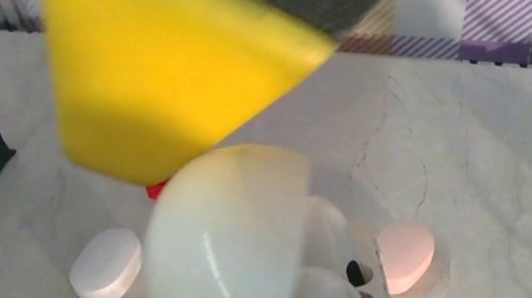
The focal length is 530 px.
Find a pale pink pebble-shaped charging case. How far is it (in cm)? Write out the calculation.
Pixel: (405, 243)
Edge pixels: (401, 222), (415, 283)
Apparent size = √((415 - 401)² + (283 - 222)²) = 63 px
Actual size ≈ 4.7 cm
Depth = focal length × actual size / apparent size = 530 × 4.7 / 63 = 39.5 cm
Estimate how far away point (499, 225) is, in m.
0.429
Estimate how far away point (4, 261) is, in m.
0.417
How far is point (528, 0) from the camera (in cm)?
63.3
